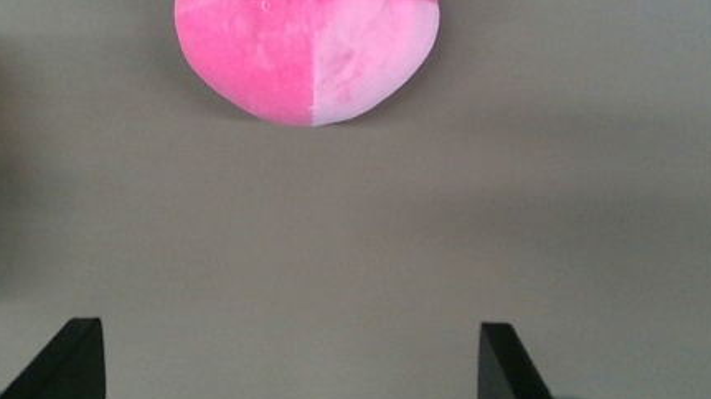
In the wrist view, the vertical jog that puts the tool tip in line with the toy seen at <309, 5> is 94 millimetres up.
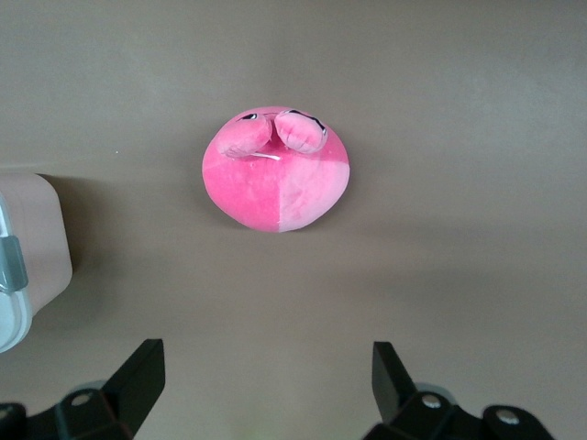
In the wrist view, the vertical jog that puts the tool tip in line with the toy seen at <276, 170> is 89 millimetres up.
